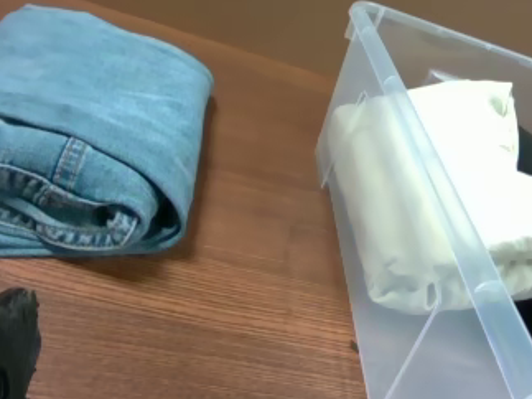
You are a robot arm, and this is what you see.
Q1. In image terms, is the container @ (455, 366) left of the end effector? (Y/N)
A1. N

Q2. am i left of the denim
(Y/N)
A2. N

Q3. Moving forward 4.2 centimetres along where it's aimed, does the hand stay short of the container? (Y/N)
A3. Y

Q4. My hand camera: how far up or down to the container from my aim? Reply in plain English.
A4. The TCP, moving up or down in the tool frame to center on the container, needs to go 10.8 centimetres down.

